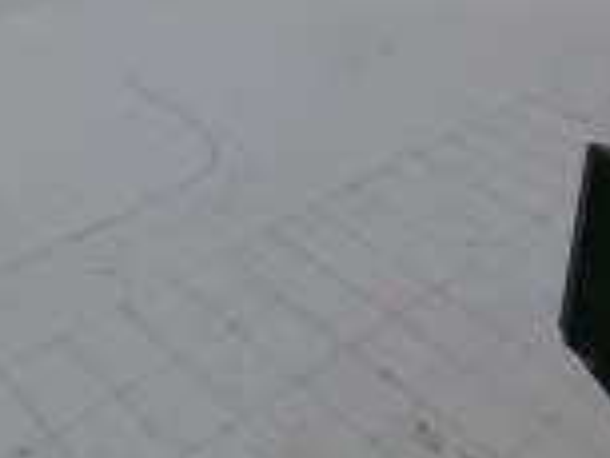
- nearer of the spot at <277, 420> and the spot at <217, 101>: the spot at <277, 420>
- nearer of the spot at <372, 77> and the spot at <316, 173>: the spot at <316, 173>
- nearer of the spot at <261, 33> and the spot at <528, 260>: the spot at <528, 260>
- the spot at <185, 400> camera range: 21 cm
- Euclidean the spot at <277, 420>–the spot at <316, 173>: 11 cm
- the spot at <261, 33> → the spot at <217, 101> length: 7 cm
